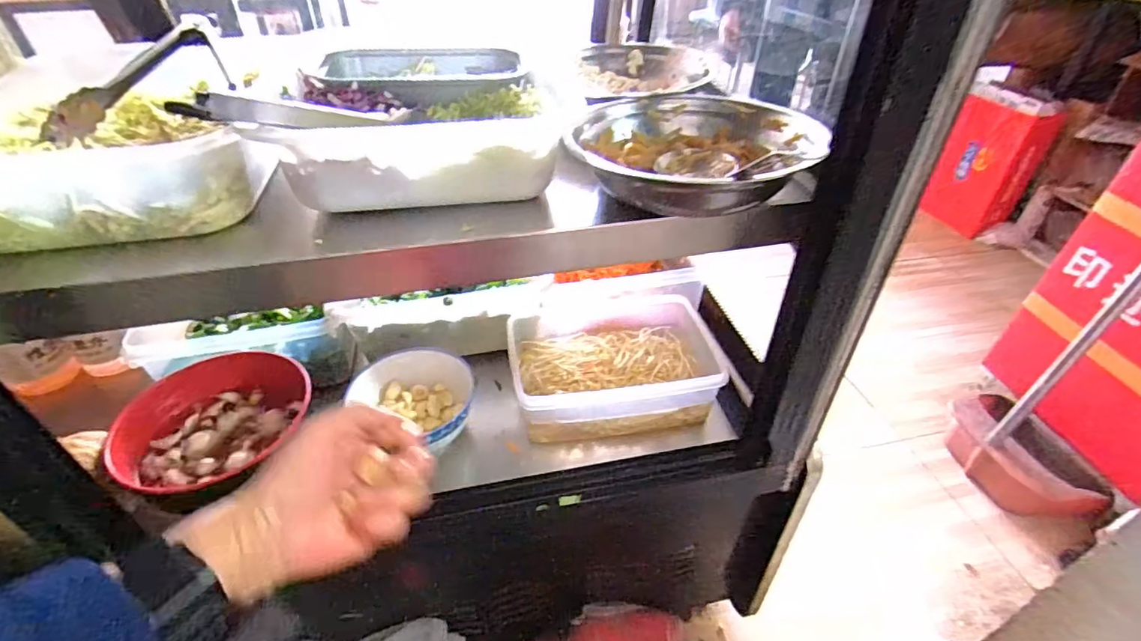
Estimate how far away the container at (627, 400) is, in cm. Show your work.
Edges: (514, 393), (725, 363)
Real size: about 24.6 cm
Apparent size = sqrt((725 - 514)^2 + (393 - 363)^2) = 213 px
Focal length: about 540 px
Depth = focal length * real size / apparent size = 540 * 24.6 / 213 = 62.4 cm
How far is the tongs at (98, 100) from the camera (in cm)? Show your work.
Edges: (40, 133), (225, 65)
Real size: about 18.5 cm
Apparent size = sqrt((225 - 40)^2 + (133 - 65)^2) = 197 px
Depth = focal length * real size / apparent size = 540 * 18.5 / 197 = 50.7 cm
